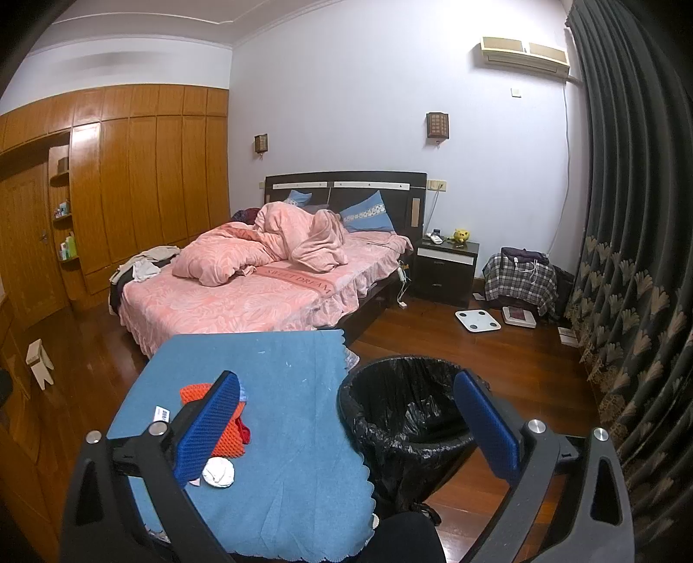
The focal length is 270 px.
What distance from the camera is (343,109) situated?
7.392 ft

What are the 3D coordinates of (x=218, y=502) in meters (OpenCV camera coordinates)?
(-0.214, 0.345, 0.302)

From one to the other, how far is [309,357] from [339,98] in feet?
8.822

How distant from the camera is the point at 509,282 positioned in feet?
5.973

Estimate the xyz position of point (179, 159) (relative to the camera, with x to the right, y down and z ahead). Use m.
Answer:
(-2.151, -1.749, 2.590)

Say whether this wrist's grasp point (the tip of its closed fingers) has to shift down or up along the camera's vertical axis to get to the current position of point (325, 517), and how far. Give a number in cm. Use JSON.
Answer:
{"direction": "down", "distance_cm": 30.6}

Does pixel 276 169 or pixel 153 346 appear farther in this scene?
pixel 276 169

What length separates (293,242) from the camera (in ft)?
4.903

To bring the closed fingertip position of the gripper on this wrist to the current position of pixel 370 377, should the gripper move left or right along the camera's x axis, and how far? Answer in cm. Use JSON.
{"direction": "right", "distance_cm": 5.9}

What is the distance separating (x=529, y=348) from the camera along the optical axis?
146.2 centimetres

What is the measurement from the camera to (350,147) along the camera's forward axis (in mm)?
2381

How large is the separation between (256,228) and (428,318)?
1.385 metres

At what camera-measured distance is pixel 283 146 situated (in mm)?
2750

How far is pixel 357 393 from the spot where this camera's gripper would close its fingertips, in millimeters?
487

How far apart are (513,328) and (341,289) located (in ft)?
4.369

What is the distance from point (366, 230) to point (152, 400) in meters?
2.006

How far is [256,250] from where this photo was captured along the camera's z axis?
4.786 feet

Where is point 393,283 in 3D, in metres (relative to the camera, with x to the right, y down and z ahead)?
(0.350, -0.087, 1.957)

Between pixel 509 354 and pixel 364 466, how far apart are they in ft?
4.708

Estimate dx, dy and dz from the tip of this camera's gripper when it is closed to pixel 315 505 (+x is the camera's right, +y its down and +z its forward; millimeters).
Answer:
(-51, 297, 194)

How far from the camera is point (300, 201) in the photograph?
2620mm

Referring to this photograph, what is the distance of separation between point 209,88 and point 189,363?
12.845ft

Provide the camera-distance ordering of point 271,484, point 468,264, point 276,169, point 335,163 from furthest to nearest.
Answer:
1. point 276,169
2. point 335,163
3. point 468,264
4. point 271,484

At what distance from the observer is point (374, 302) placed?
5.782 ft

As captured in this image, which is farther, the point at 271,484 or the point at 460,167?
the point at 460,167

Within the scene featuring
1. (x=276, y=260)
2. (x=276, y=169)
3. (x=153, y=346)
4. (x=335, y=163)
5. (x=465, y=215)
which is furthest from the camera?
(x=276, y=169)

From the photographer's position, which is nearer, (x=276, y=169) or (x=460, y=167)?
(x=460, y=167)
